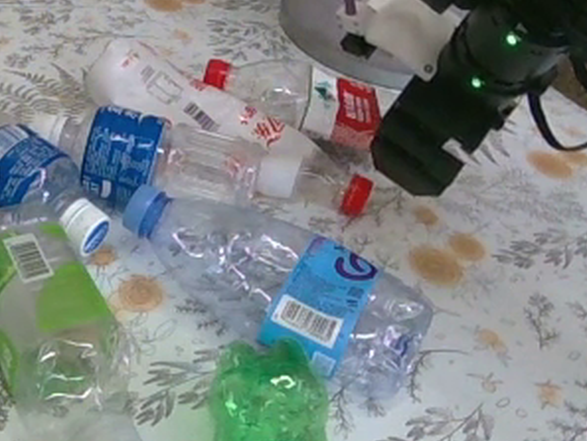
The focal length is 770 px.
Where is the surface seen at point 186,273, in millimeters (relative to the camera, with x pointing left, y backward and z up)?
(67, -486, -33)

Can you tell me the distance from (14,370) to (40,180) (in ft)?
0.425

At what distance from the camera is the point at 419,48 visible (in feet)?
1.710

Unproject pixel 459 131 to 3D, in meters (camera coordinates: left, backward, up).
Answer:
(-0.107, -0.519, 0.059)

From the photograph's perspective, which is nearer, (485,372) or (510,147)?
(485,372)

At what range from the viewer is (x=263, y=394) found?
0.388 metres

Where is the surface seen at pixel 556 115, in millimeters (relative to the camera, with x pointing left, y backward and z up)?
(-264, -816, 108)

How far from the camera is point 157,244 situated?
483 mm

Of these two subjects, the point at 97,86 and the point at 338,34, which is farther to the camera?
the point at 338,34

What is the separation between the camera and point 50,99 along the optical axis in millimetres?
607

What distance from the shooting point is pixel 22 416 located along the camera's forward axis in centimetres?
38.3

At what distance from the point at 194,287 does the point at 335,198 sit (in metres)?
0.161

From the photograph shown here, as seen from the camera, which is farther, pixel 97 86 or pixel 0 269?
pixel 97 86

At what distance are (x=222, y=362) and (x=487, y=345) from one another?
0.678 ft

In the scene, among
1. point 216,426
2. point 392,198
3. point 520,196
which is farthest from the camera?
point 520,196

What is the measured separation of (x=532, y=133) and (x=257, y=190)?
32.6 centimetres

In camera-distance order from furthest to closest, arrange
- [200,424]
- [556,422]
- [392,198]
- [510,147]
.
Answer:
1. [510,147]
2. [392,198]
3. [556,422]
4. [200,424]

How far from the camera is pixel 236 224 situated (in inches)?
19.21

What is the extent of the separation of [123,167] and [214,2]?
14.86 inches

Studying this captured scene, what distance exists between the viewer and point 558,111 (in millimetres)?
824

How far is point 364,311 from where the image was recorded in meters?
0.457

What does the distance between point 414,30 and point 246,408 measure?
10.93 inches

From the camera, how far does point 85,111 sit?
60.9 cm
